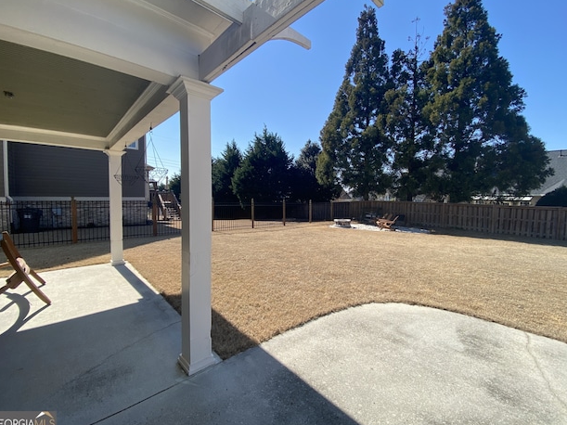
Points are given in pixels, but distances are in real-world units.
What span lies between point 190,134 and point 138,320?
240cm

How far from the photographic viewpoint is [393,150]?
14.9 meters

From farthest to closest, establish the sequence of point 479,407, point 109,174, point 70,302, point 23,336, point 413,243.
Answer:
point 413,243 > point 109,174 > point 70,302 > point 23,336 > point 479,407

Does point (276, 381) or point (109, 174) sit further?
point (109, 174)

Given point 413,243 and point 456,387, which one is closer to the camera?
point 456,387

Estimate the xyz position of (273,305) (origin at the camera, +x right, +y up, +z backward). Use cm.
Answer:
(-14, -126, -332)

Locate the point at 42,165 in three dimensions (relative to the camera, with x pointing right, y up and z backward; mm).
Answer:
(-10724, 2083, -11071)

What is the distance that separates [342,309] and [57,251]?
25.7ft

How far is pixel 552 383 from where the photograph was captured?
195cm

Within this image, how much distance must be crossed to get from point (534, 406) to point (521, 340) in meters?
1.12

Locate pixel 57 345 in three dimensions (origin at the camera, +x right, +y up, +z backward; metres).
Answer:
(-2.24, -1.32, -2.48)

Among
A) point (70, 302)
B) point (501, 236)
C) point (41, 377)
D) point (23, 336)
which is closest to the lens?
point (41, 377)

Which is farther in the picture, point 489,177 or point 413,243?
point 489,177

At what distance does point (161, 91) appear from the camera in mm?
2493

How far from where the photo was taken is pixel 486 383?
6.42ft

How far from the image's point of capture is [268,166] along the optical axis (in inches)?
755

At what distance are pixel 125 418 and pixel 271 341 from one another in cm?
127

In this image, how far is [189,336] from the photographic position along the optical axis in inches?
82.7

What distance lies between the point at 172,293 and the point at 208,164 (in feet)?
8.41

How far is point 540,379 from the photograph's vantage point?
199cm

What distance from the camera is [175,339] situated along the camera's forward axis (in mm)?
2608

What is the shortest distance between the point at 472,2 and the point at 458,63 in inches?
131

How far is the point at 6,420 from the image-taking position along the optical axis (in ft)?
5.48
